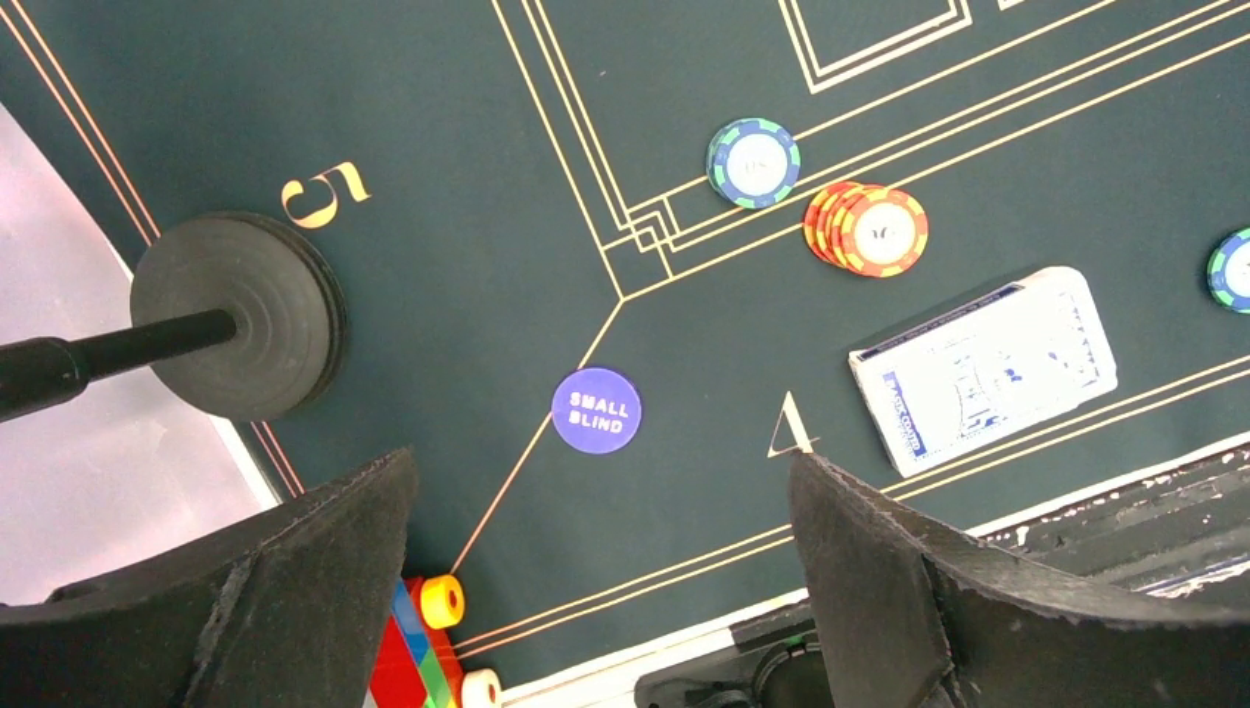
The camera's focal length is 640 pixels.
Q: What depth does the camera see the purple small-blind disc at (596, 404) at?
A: 336 mm.
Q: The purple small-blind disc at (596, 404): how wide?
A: 48 mm.
